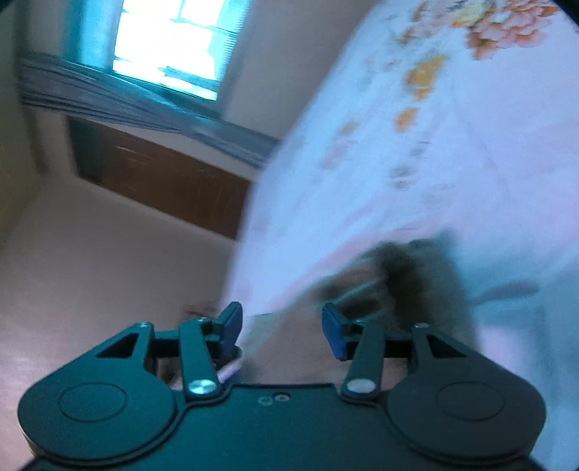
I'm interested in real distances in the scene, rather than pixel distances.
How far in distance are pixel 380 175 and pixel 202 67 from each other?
1.640 metres

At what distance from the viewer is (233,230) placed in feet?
8.315

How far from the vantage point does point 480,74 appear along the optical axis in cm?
15.7

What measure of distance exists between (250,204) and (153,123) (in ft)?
3.055

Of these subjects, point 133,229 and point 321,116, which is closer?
point 321,116

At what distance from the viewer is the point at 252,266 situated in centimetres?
79.3

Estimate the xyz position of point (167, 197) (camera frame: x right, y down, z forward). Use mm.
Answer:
(-1081, -463, 2251)

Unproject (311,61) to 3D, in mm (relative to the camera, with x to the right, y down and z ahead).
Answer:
(132, -990, 1180)

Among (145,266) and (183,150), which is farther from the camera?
(145,266)

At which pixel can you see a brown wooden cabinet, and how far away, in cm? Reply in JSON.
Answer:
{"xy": [163, 178], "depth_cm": 204.7}

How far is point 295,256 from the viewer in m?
0.467

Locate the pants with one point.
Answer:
(409, 275)

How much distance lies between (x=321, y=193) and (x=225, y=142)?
130.4cm

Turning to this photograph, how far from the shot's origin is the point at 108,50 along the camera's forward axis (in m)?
1.136

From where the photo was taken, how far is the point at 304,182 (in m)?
0.572

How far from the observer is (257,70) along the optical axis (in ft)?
4.191

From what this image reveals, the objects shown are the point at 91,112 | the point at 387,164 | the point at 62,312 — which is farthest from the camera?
the point at 62,312

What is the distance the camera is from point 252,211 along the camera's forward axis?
1.146 metres

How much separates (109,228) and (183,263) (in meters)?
0.856
